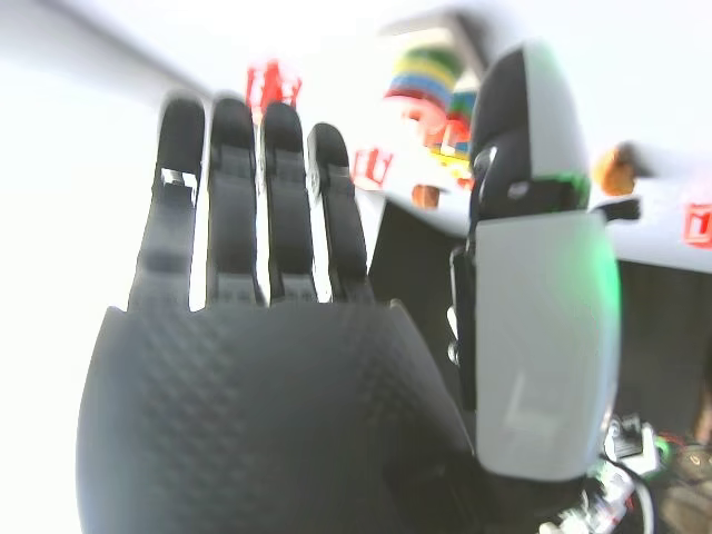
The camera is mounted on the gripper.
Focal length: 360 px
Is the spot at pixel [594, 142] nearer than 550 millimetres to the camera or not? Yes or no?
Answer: yes
